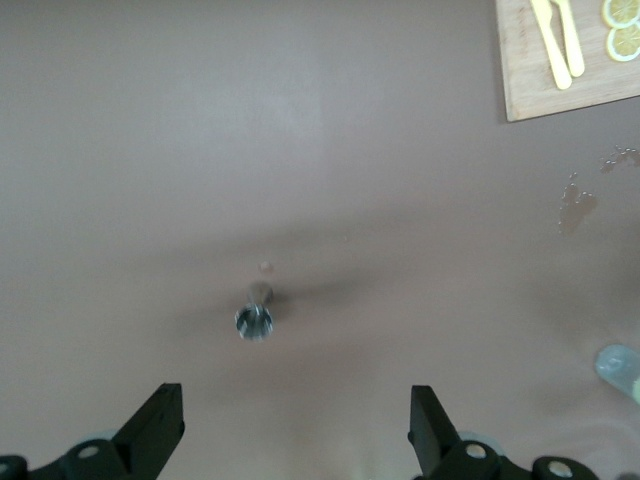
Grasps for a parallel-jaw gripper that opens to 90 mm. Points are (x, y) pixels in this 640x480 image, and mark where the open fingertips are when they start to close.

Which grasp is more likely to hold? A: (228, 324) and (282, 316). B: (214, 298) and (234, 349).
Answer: A

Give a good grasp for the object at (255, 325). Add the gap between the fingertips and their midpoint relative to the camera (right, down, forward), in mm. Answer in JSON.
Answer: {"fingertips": [[230, 312], [279, 319]], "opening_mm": 70, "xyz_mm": [-97, 102, 551]}

